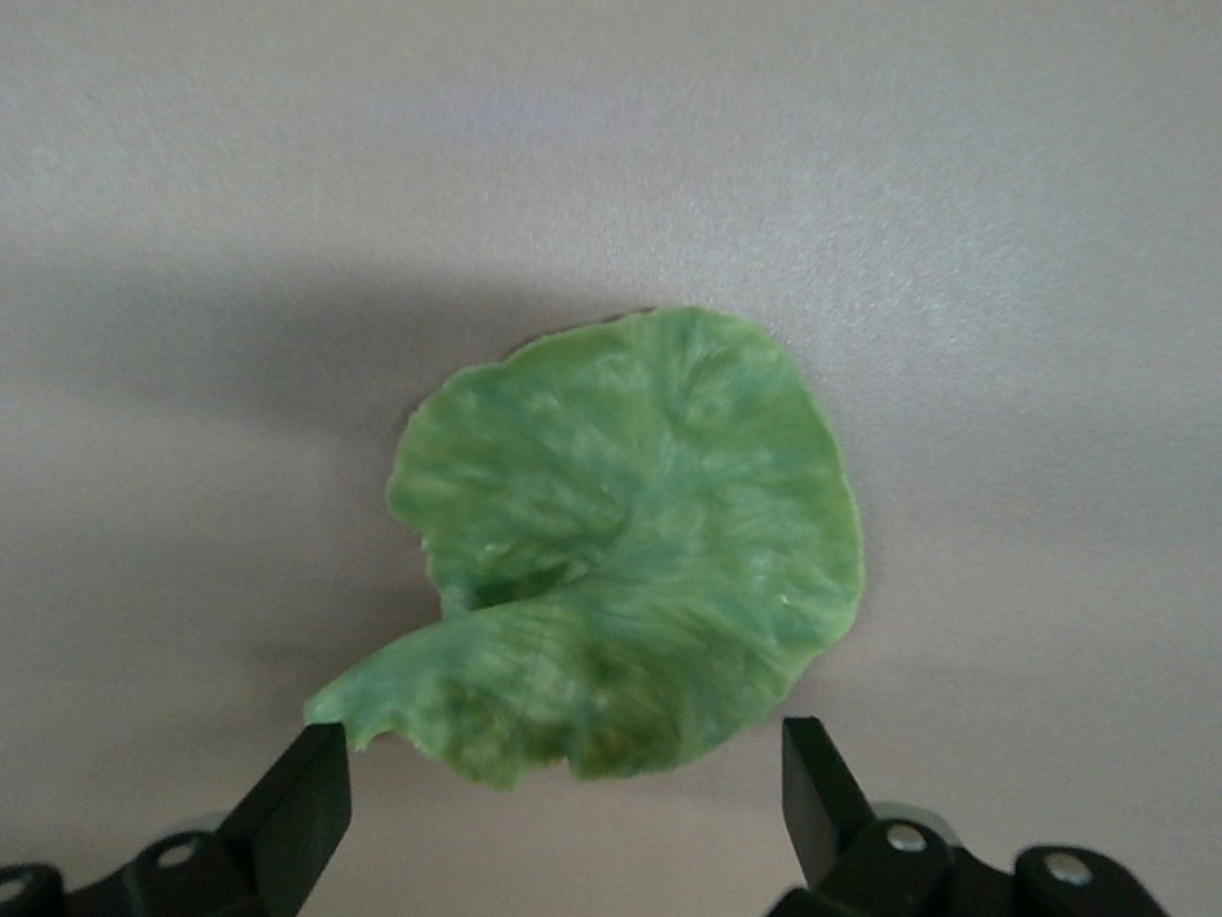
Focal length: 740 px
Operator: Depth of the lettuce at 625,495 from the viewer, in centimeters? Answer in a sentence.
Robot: The lettuce at 625,495 is at a depth of 17.6 cm.
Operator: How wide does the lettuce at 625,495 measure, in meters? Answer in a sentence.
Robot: The lettuce at 625,495 is roughly 0.114 m across.
